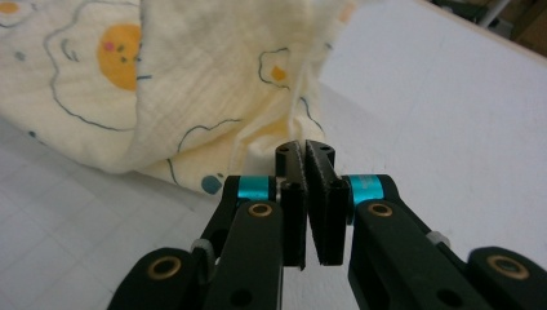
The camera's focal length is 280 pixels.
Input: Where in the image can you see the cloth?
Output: column 192, row 83
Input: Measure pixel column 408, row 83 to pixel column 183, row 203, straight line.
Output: 20.7 centimeters
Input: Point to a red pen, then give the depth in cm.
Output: no red pen in this image
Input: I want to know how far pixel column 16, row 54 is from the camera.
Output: 16.8 centimeters
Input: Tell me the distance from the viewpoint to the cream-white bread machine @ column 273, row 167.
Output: not visible
